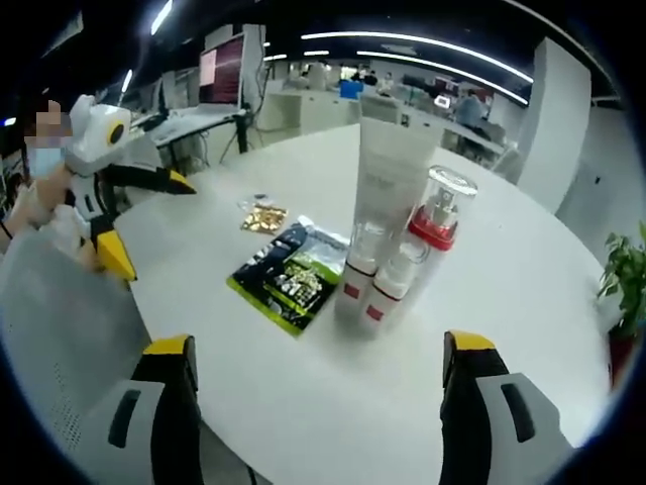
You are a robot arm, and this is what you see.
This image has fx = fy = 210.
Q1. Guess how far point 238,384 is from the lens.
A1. 16.1 cm

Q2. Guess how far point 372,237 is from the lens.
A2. 15.1 cm

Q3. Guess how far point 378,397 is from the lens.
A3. 15.9 cm

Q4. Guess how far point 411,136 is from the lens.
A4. 12.5 cm

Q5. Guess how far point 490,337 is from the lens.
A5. 19.5 cm

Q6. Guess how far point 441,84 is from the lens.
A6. 312.6 cm

